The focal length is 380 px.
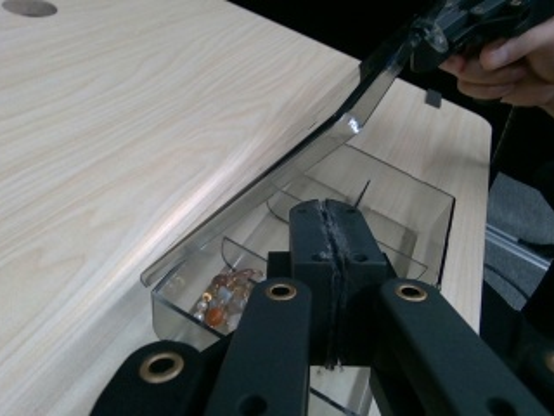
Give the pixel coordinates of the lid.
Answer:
(269, 200)

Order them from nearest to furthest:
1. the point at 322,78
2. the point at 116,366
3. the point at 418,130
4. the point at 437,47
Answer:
the point at 116,366 → the point at 437,47 → the point at 418,130 → the point at 322,78

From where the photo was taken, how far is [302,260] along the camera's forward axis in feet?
0.262

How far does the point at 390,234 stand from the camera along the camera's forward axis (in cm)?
29.1

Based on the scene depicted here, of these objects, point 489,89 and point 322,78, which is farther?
point 322,78

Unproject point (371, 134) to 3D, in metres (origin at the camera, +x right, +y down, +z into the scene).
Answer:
(0.101, -0.078, 0.398)

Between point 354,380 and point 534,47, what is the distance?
0.257m

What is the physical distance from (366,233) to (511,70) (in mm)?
276

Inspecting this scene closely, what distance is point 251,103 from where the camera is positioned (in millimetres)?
382

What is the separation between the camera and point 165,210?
0.259 meters

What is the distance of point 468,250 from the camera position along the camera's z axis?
305mm

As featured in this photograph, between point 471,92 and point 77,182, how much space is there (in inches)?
12.22

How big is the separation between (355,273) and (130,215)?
205mm

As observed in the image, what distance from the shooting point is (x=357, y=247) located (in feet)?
0.278

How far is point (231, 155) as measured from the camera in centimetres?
31.7

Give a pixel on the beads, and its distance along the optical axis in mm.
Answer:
(220, 300), 211 mm

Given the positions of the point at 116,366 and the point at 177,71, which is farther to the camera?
the point at 177,71

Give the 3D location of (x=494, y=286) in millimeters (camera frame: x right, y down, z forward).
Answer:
(732, 265, 1235)

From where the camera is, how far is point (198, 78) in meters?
0.391
